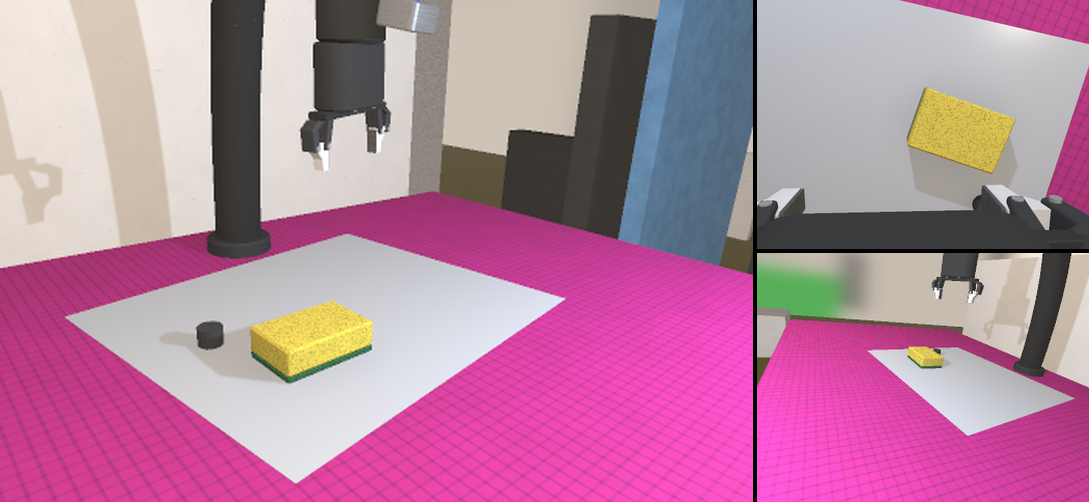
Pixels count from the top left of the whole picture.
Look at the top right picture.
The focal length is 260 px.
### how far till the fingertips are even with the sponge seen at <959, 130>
The remaining forward travel before the fingers are even with the sponge seen at <959, 130> is 142 millimetres.

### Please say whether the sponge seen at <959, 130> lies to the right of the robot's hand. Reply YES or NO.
YES

